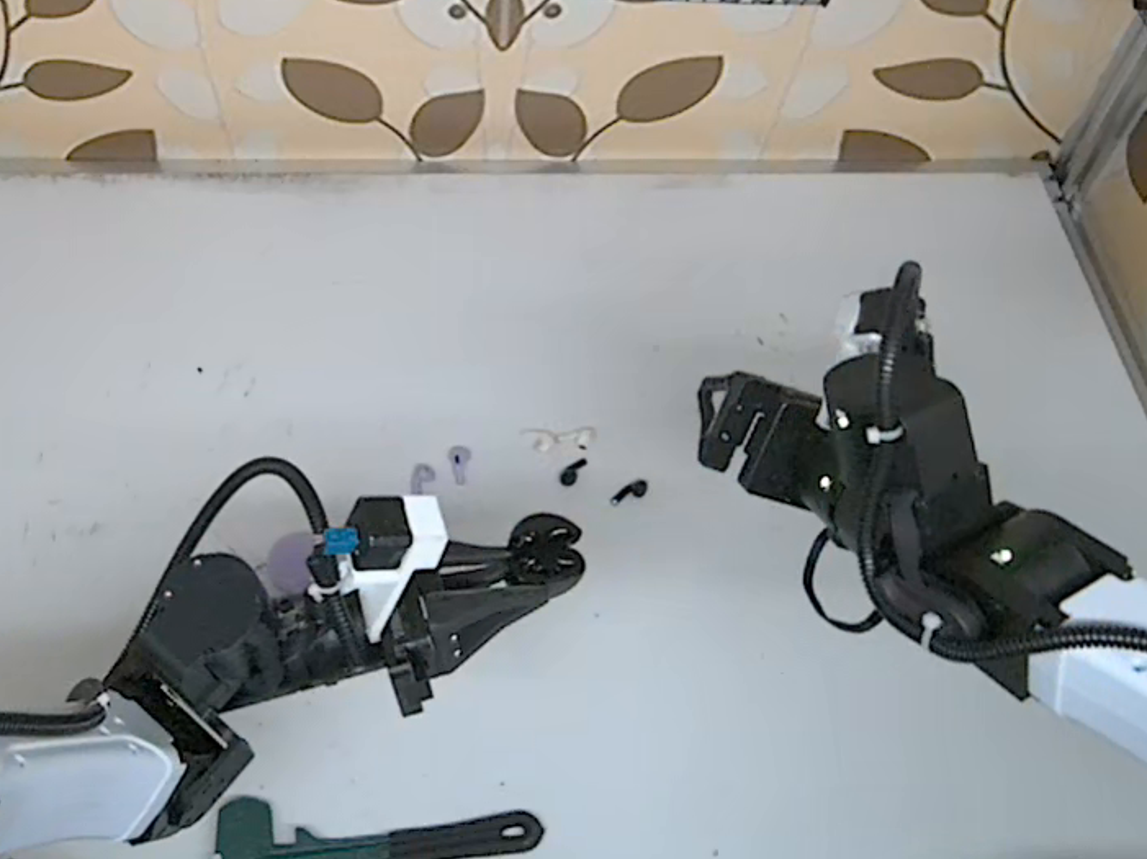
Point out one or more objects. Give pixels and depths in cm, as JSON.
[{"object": "green pipe wrench", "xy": [251, 856], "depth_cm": 80.1}]
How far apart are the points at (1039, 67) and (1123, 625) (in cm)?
78.8
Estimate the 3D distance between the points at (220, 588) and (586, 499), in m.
0.431
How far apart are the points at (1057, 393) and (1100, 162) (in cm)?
30.3
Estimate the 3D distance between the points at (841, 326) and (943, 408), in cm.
51.9
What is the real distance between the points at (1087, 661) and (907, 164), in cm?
80.9
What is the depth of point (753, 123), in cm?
122.0
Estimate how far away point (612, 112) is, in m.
1.218
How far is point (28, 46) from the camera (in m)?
1.146
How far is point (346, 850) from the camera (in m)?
0.803
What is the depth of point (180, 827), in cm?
65.8
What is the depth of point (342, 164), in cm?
125.1
